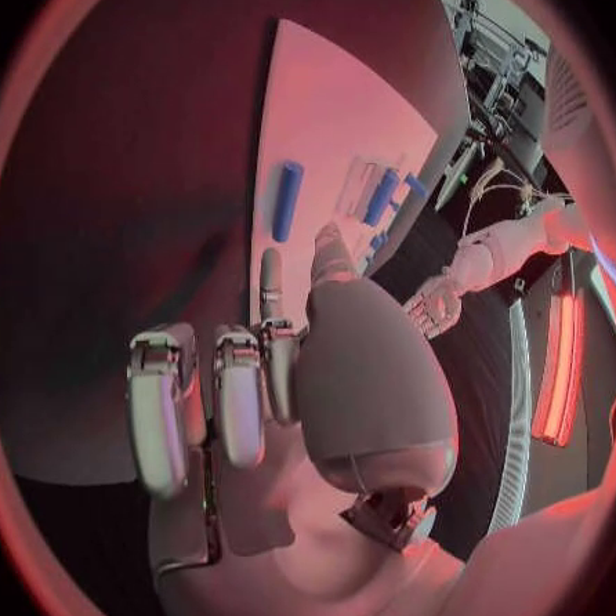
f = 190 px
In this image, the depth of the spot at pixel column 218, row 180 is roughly 9.6 centimetres.
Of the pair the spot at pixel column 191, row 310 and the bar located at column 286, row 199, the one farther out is the spot at pixel column 191, row 310.
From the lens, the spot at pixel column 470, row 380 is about 118.9 centimetres away.
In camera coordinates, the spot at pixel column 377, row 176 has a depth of 17.9 centimetres.
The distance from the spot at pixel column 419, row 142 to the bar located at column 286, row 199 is 27.4 centimetres.
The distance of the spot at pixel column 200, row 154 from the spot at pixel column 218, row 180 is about 1.9 centimetres.
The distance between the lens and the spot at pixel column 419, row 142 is 22.7 centimetres.
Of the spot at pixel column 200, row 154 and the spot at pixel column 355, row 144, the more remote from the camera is the spot at pixel column 355, row 144.
